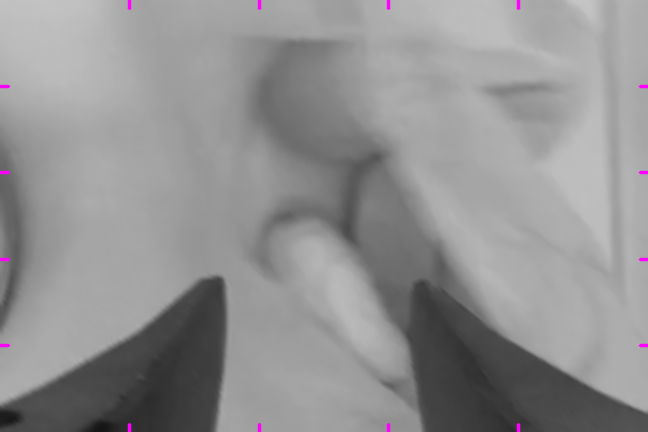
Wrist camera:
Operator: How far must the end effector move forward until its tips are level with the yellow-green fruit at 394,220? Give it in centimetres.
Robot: 16.8 cm
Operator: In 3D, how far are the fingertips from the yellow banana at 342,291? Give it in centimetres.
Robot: 24.1 cm
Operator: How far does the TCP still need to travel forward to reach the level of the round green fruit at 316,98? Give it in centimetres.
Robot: 20.1 cm
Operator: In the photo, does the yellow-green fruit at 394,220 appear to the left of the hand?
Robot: no
